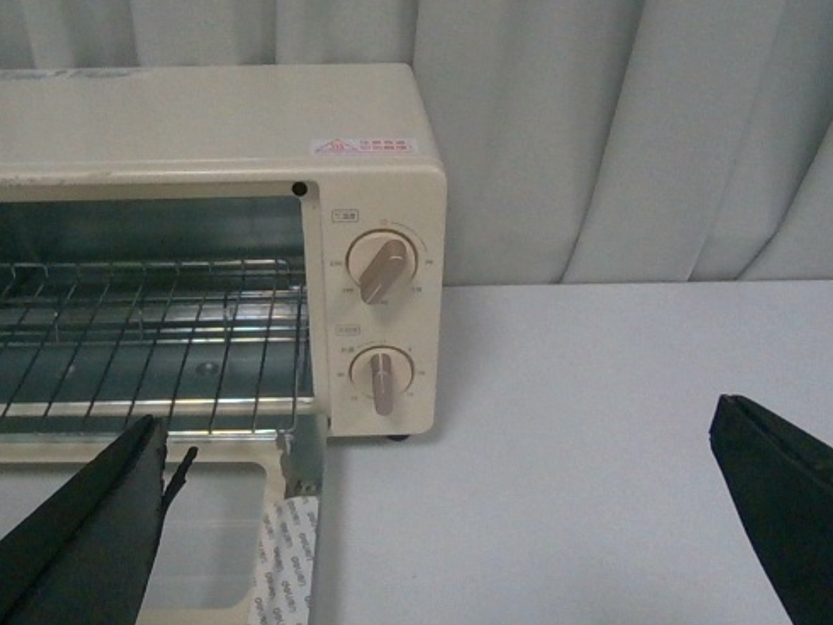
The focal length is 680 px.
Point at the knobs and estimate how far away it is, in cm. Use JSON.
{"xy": [383, 267], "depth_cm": 33.6}
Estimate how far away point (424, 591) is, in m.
0.360
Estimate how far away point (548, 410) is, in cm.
48.1
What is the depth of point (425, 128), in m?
0.376
